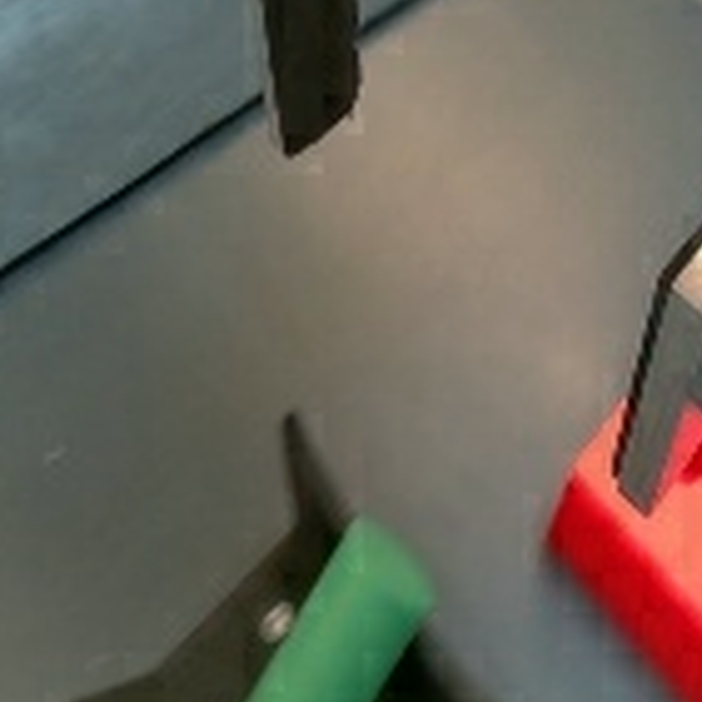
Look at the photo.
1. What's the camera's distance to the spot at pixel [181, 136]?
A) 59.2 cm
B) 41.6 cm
B) 41.6 cm
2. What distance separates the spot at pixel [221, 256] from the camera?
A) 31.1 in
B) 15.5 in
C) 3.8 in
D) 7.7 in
B) 15.5 in
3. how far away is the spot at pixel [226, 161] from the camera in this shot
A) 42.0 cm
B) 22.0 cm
A) 42.0 cm
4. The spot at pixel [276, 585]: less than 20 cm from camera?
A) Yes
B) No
B) No
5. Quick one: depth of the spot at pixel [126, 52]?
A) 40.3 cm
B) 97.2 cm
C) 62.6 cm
A) 40.3 cm
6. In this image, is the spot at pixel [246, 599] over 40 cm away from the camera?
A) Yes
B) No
B) No
